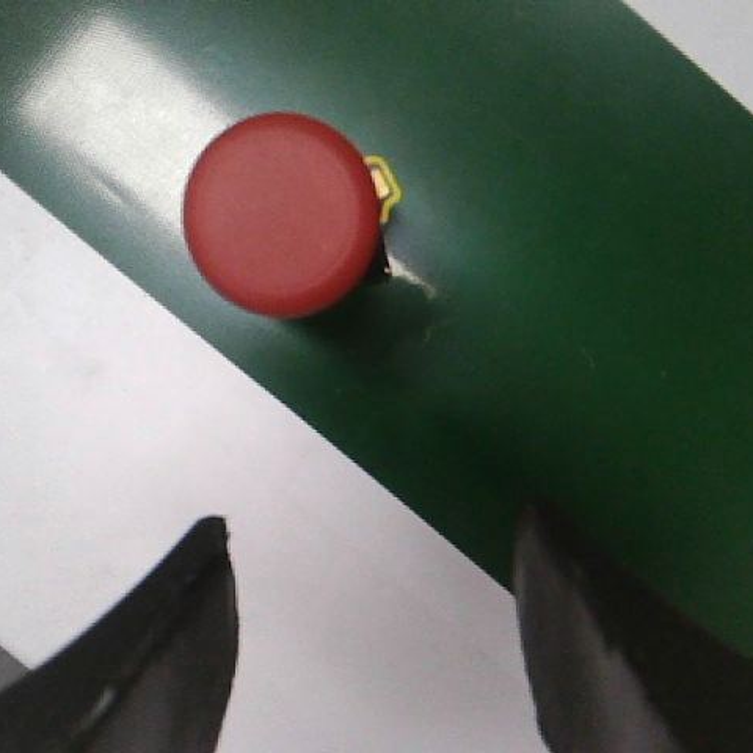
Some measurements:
The lateral move that lines the hand up with the red button at (x=280, y=203) is 2 cm left.
The distance from the camera to the red button at (x=280, y=203) is 15 cm.
In the camera picture, the jaws need to travel toward the red button at (x=280, y=203) by going up.
